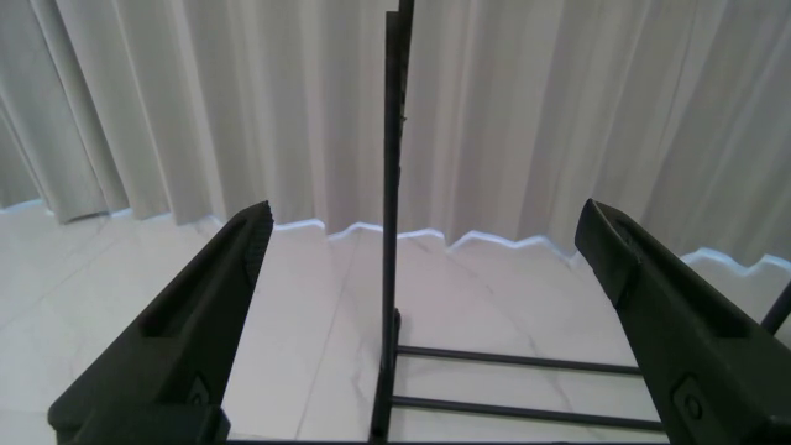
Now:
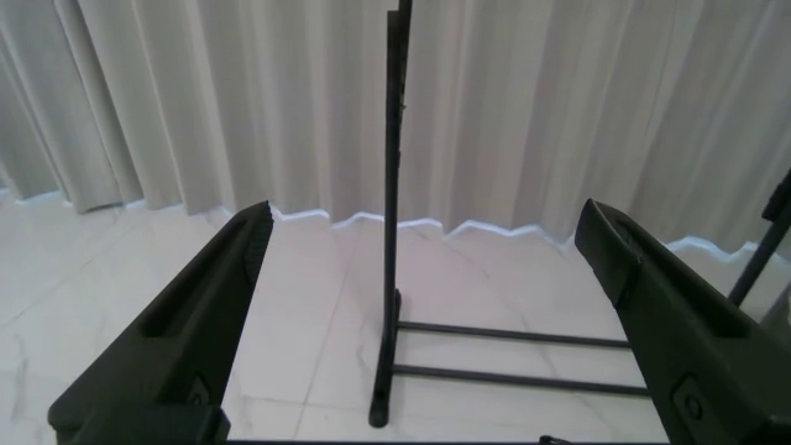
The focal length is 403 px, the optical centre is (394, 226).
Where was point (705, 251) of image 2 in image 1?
[719, 264]
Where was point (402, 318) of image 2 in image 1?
[401, 341]
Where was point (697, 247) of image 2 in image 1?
[711, 260]
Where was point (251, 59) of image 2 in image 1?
[241, 61]
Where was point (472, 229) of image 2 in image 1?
[476, 240]
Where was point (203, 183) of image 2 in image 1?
[192, 191]
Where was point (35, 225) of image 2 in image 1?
[13, 236]
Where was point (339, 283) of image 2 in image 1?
[334, 301]
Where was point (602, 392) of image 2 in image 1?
[619, 426]
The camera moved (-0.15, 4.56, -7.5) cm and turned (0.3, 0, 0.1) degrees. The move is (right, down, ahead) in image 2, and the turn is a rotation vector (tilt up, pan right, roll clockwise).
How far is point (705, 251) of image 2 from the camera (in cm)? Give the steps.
Match in image 1: (719, 264)
Lens distortion: small
Corrected for the turn = (719, 264) rotated by (-0.3, 0, -0.1) degrees = (719, 266)
Disparity in y = 266 − 251 = 15 px
Pixels from centre = 266 − 226 = 40 px
Depth = (focal length × move down − pixels from centre × move ahead) ÷ disparity = (403 × 4.56 − 40 × (-7.5)) ÷ 15 = (1837.68 − (-300)) ÷ 15 = 2137.68 ÷ 15 = 142.5 cm
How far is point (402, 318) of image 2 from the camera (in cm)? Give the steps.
Match in image 1: (401, 341)
Lens distortion: small
Corrected for the turn = (401, 341) rotated by (-0.3, 0, -0.1) degrees = (401, 343)
Disparity in y = 343 − 318 = 25 px
Pixels from centre = 343 − 226 = 117 px
Depth = (focal length × move down − pixels from centre × move ahead) ÷ disparity = (403 × 4.56 − 117 × (-7.5)) ÷ 25 = (1837.68 − (-877.5)) ÷ 25 = 2715.18 ÷ 25 = 108.6 cm
